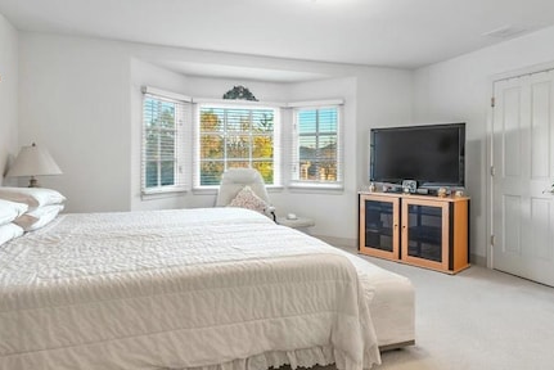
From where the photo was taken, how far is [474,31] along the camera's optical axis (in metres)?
3.54

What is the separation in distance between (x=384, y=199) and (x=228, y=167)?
2.18 m

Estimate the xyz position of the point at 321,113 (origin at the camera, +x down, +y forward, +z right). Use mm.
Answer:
(-1059, 5166, 653)

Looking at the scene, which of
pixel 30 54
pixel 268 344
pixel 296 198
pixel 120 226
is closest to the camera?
pixel 268 344

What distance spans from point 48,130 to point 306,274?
3173 mm

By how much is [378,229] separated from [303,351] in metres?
3.13

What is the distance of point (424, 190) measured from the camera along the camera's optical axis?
440 cm

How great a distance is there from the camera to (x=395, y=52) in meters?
4.25

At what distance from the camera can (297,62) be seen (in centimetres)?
454

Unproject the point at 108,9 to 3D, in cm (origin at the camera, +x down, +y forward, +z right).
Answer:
(-150, 289, -144)

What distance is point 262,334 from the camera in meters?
1.63

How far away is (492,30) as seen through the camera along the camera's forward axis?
3.50 meters

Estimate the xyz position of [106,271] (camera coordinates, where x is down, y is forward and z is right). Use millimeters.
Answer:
(376, 1525, -748)

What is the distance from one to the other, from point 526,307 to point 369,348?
212 centimetres

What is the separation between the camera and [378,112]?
5.00 metres

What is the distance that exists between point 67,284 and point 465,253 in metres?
4.16

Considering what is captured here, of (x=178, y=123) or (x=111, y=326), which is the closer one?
(x=111, y=326)

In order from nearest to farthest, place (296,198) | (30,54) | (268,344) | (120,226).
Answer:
(268,344) < (120,226) < (30,54) < (296,198)

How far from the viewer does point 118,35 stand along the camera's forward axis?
3481 millimetres

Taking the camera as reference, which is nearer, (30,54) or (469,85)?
(30,54)

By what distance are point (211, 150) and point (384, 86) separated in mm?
2632

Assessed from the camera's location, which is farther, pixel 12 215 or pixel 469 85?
pixel 469 85

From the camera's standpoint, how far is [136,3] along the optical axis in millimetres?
2780
